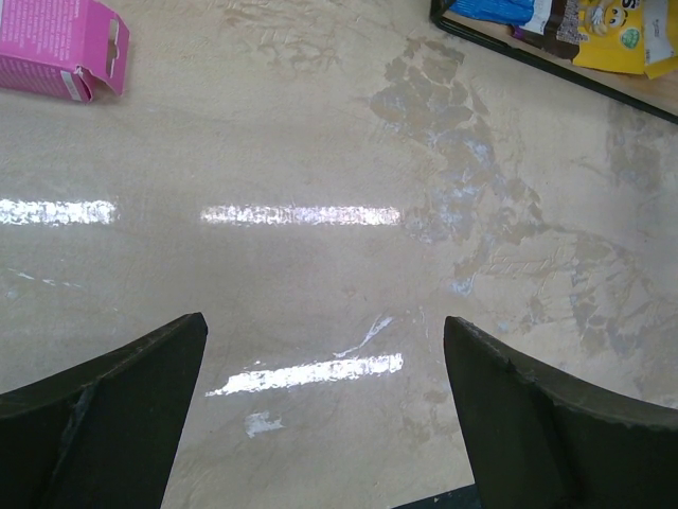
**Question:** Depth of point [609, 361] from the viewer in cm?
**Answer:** 34.5 cm.

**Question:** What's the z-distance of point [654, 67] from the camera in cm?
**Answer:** 33.5 cm.

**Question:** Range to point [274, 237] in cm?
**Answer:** 24.7 cm.

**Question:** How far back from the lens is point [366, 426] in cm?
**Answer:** 26.3 cm.

